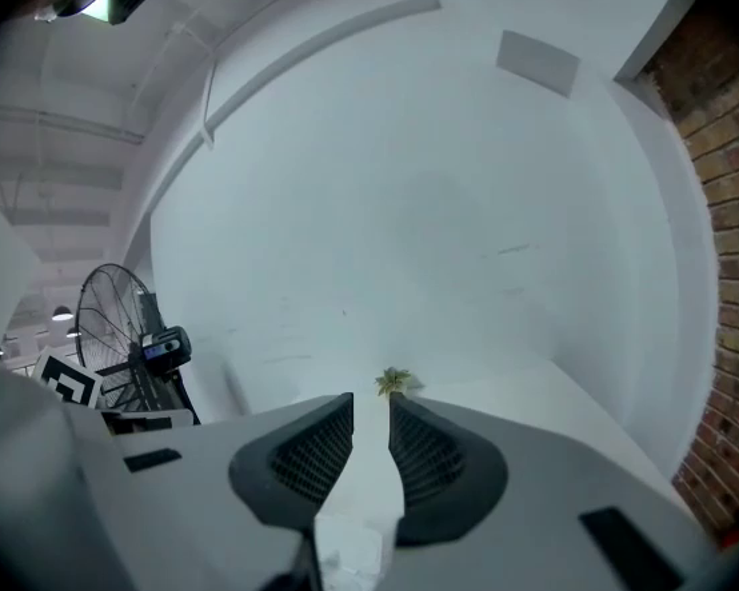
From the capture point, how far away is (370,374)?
55.3 centimetres

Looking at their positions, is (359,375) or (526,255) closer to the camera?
(526,255)

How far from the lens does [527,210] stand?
1.243 feet

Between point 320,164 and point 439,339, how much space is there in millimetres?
599

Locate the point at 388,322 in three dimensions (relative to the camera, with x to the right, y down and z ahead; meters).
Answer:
(0.050, 0.070, 0.520)

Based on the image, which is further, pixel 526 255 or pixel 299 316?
pixel 299 316

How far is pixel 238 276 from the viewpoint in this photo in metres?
0.700

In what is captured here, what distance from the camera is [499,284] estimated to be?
421 millimetres

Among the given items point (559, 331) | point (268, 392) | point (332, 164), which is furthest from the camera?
point (268, 392)

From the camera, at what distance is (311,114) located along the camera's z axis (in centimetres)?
53.2

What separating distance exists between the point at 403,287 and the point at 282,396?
1.994ft

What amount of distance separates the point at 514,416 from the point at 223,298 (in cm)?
101.3

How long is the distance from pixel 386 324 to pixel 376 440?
0.274 m

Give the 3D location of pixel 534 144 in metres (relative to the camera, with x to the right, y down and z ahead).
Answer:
(0.408, -0.375, 0.346)

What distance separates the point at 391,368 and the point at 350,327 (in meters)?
0.159

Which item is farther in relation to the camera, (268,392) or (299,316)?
(268,392)

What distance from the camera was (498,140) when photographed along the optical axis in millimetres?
376

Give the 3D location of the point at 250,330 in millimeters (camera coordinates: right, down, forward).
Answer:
(-454, 132, 705)

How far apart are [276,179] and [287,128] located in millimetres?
200

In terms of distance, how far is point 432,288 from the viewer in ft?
1.557

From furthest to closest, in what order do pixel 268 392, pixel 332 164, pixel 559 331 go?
1. pixel 268 392
2. pixel 332 164
3. pixel 559 331

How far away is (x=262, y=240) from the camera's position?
64.1 centimetres

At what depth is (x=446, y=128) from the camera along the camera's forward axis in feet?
1.359
